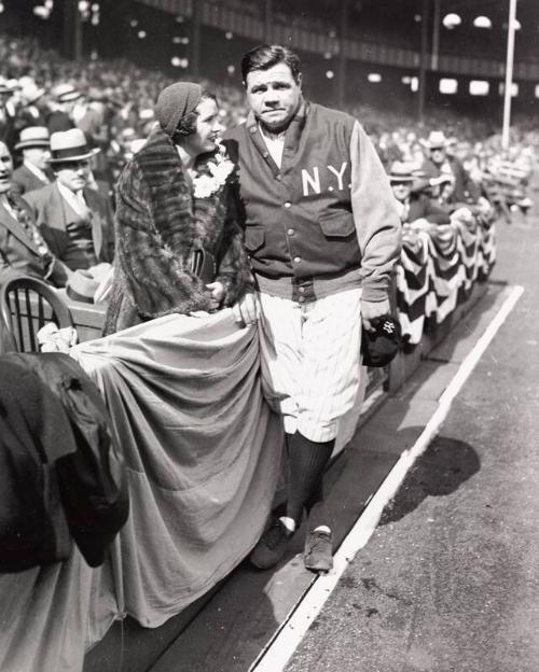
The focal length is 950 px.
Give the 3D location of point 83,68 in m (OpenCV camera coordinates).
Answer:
(-4.53, -6.52, 23.23)

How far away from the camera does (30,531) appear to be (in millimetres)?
2420

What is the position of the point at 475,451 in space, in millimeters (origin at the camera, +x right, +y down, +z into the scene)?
(1253, 703, 5793)

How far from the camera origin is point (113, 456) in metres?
2.62

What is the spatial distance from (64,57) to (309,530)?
2188 cm

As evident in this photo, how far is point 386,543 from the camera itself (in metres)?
4.45

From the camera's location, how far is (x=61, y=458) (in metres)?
2.51

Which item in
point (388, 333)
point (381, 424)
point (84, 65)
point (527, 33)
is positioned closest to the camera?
point (388, 333)

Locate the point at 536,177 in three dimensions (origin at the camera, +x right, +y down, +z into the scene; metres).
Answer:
(8.85, -5.27, 31.64)

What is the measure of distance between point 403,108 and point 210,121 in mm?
40212

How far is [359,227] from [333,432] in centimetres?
87

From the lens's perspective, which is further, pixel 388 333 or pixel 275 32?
pixel 275 32

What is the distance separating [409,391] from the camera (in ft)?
23.3

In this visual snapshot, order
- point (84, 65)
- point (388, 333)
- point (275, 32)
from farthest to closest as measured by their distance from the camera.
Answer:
point (275, 32) > point (84, 65) > point (388, 333)

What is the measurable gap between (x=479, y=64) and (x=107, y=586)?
34.2 meters

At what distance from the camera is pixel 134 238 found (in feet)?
12.5

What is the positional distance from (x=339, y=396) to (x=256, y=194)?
0.93m

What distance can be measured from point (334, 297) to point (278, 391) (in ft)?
1.59

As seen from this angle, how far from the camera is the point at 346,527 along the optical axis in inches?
181

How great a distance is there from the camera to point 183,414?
3488 mm

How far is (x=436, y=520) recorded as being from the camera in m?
4.72

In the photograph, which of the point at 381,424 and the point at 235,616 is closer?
the point at 235,616
